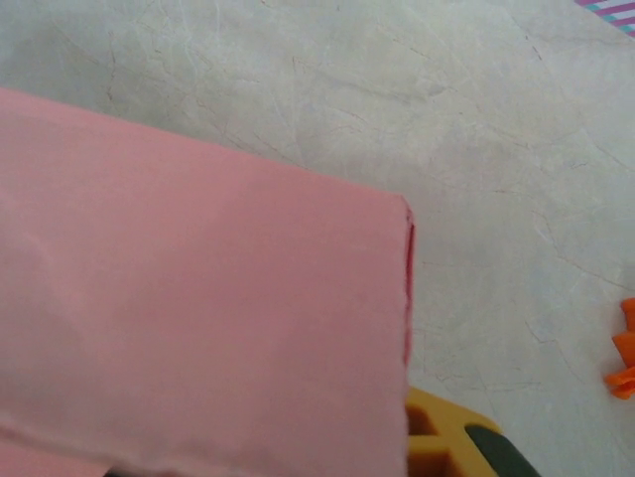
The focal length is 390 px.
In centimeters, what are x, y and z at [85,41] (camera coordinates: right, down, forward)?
(-9.6, -8.4, 16.3)

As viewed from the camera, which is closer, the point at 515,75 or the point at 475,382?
the point at 475,382

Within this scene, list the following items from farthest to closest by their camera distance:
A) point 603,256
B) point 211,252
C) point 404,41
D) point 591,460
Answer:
point 404,41 > point 603,256 > point 591,460 > point 211,252

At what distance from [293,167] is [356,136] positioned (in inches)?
1.41

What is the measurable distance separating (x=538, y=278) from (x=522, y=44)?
0.432ft

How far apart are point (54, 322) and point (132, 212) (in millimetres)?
37

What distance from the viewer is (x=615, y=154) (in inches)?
7.65

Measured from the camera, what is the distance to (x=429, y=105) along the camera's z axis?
0.183 metres

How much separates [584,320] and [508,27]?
0.519 ft

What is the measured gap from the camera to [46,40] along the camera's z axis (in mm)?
159

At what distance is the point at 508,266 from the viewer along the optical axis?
162 mm

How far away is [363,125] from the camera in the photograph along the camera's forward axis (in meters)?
0.173

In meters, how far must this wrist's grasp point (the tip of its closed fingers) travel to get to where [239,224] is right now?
0.056

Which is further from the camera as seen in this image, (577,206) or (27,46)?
(577,206)

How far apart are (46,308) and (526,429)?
162 mm

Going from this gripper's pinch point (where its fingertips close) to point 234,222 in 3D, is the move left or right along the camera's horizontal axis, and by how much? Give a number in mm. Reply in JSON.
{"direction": "left", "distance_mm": 26}

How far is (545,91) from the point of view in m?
0.200

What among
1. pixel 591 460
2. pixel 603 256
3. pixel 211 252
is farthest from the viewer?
pixel 603 256

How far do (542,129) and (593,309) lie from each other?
0.290ft

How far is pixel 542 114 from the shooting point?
0.638ft

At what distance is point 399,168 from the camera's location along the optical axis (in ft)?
0.554

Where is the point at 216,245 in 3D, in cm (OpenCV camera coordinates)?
(-2.9, 0.2, 11.7)

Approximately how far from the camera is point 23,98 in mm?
148

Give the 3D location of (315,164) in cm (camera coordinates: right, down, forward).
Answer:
(0.1, -3.1, 16.2)

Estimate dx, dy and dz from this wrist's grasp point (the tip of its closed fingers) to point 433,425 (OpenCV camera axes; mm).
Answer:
(19, -3, -26)

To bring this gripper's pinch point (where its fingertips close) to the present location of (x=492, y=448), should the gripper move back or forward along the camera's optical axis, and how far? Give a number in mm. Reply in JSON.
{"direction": "back", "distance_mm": 36}
